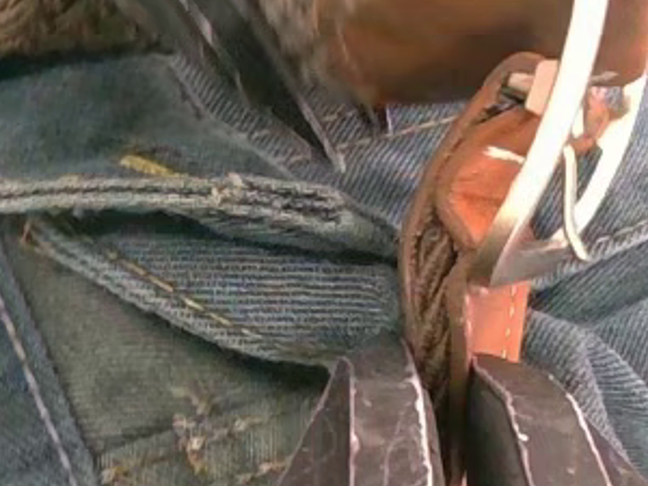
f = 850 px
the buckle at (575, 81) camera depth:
0.085 m
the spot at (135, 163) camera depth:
0.125 m
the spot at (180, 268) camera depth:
0.124 m
